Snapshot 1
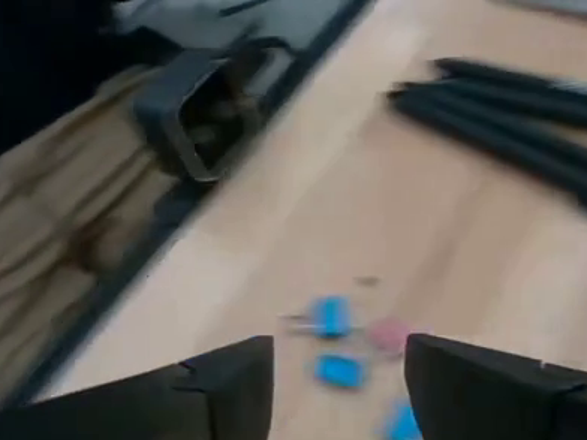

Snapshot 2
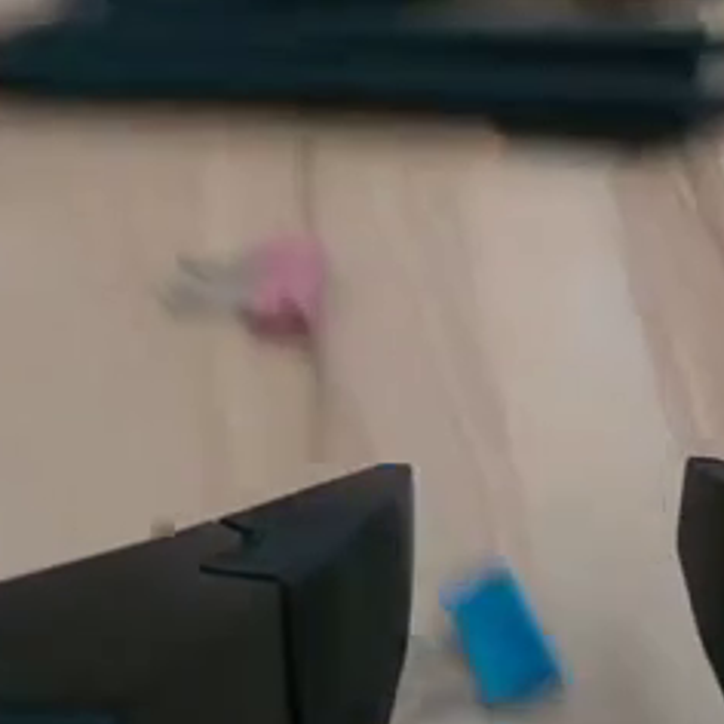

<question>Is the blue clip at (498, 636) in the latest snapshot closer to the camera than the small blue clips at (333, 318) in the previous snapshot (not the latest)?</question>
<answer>yes</answer>
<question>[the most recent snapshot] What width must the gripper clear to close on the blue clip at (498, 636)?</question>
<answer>approximately 1.1 cm</answer>
